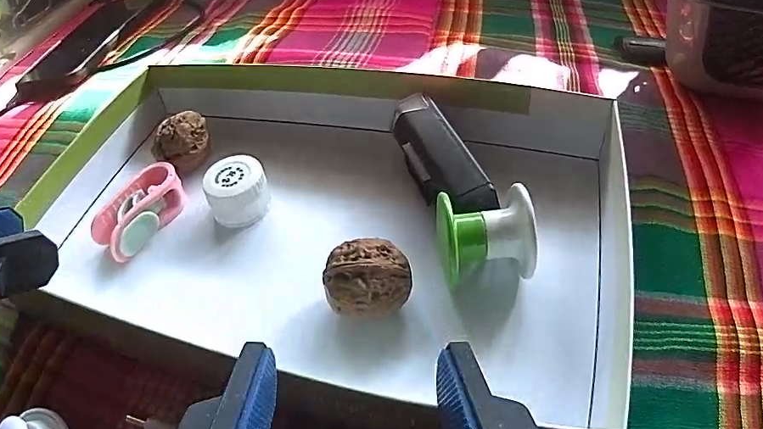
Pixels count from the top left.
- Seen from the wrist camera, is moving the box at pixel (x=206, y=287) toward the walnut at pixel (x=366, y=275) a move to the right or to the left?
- right
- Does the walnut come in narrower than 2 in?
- yes
